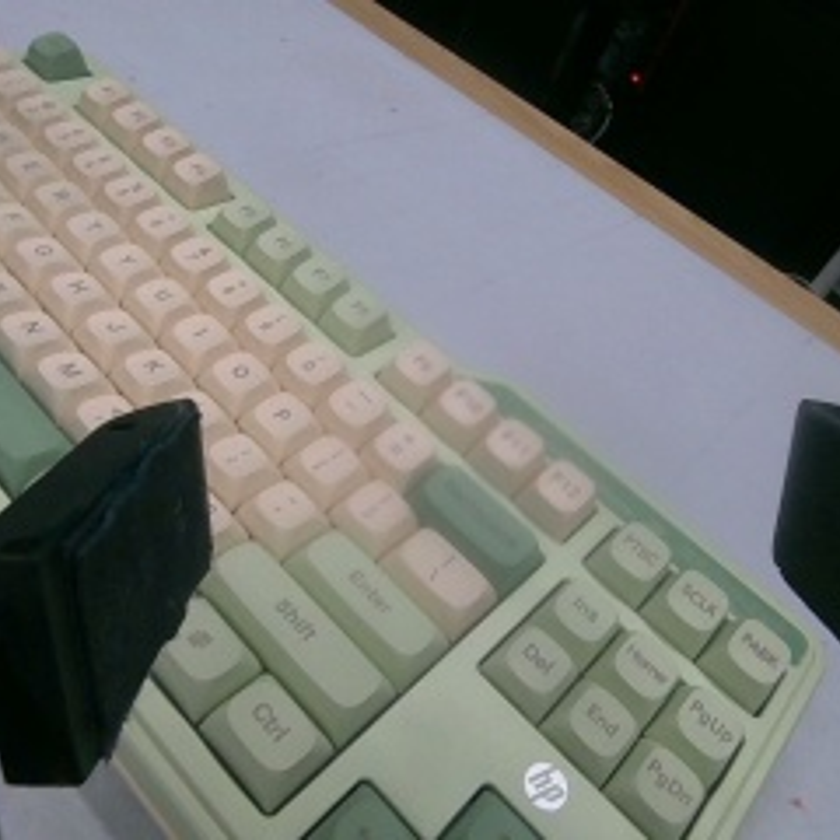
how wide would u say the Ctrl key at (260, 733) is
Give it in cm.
1.8 centimeters
